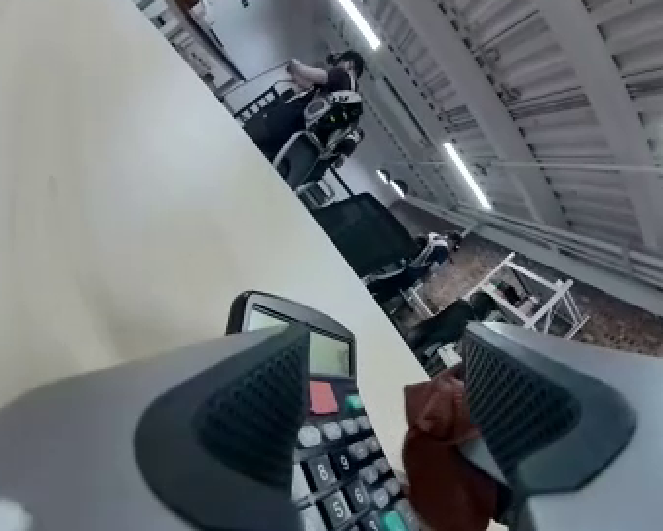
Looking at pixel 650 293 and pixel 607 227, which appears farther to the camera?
pixel 607 227

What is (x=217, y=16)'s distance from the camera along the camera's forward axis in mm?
3443

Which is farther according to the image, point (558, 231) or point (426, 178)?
point (426, 178)

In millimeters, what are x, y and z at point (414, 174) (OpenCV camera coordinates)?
(1373, -1492, 4606)

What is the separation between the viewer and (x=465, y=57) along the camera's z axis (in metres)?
2.57

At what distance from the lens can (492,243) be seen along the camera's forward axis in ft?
14.14

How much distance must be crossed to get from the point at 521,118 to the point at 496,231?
2100mm

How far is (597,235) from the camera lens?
9.399ft

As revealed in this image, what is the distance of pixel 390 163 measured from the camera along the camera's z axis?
180.97 inches

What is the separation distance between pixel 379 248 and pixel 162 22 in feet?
12.65

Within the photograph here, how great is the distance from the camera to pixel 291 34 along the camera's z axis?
13.783 feet

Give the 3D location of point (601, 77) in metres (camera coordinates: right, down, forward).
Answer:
(1.968, -1.278, 1.286)

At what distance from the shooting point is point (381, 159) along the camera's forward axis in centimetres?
458.7

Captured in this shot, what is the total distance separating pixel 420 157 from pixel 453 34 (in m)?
2.18

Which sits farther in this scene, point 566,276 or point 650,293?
point 566,276

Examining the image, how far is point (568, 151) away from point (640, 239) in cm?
133.2

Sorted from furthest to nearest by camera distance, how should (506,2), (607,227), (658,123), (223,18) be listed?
(223,18)
(607,227)
(506,2)
(658,123)

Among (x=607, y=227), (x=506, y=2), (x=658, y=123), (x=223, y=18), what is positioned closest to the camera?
(x=658, y=123)

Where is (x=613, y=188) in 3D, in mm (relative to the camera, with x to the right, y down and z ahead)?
(2889, -627, 2131)

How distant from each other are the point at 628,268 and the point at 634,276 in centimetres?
10.8

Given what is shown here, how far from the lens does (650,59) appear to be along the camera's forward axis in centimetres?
92.4

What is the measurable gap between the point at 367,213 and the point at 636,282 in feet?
10.41

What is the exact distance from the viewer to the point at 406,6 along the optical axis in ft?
7.87
